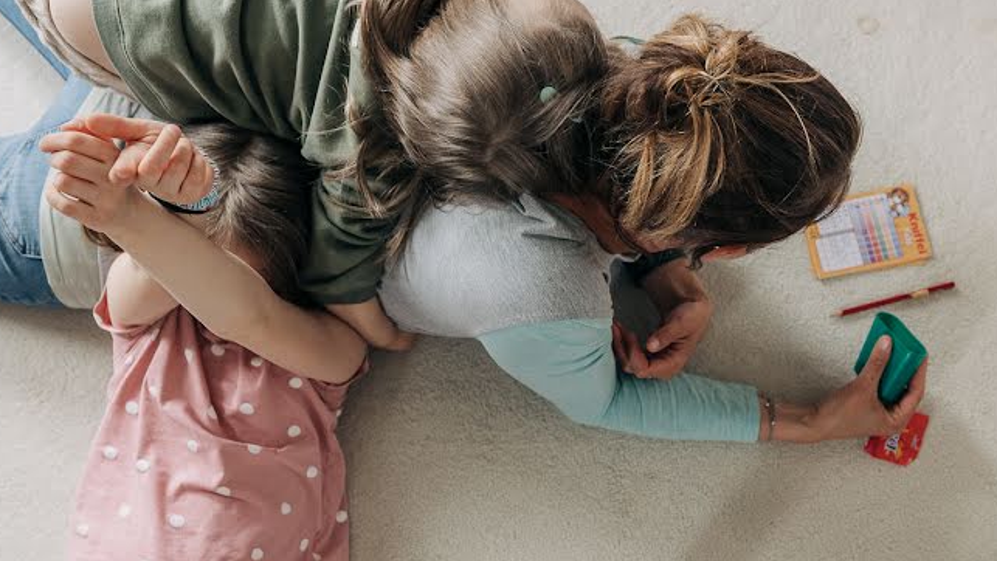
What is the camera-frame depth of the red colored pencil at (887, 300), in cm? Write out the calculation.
Edges: (834, 316), (956, 284)
True size across the line of sight ~ 19.7 cm
Size in the image = sqrt((956 - 834)**2 + (316 - 284)**2) = 126 px
Focal length ~ 980 px
Depth = focal length * true size / size in the image = 980 * 19.7 / 126 = 153.2 cm
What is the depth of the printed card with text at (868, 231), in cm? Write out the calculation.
Edges: (807, 248), (925, 222)
True size across the line of sight ~ 19.3 cm
Size in the image = sqrt((925 - 807)**2 + (248 - 222)**2) = 121 px
Depth = focal length * true size / size in the image = 980 * 19.3 / 121 = 156.3 cm
